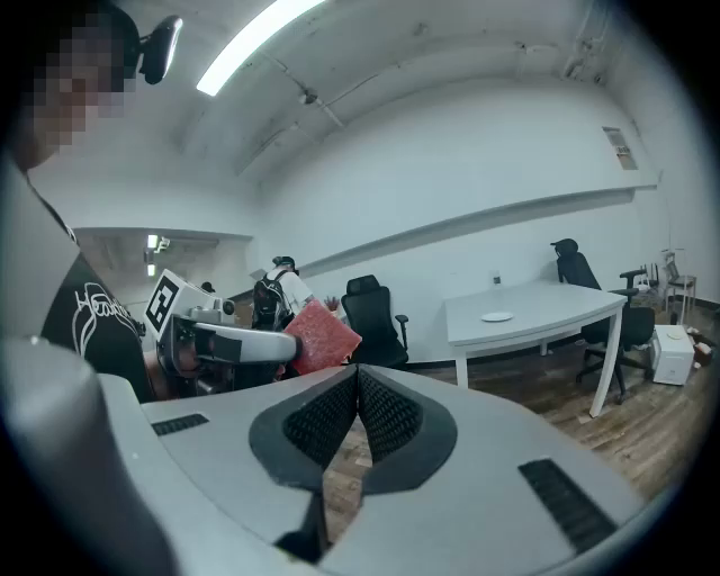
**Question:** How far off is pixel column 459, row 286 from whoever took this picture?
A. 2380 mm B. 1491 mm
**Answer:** B

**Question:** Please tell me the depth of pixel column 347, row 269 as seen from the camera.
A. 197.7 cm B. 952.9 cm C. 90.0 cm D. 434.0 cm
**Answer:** A

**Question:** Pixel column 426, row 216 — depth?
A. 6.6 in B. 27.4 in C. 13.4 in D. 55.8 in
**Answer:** D

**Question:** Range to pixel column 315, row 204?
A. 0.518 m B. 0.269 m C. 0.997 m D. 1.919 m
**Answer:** D

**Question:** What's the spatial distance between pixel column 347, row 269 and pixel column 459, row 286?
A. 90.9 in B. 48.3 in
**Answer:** B

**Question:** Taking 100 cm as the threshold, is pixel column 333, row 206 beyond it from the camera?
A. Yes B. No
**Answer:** A

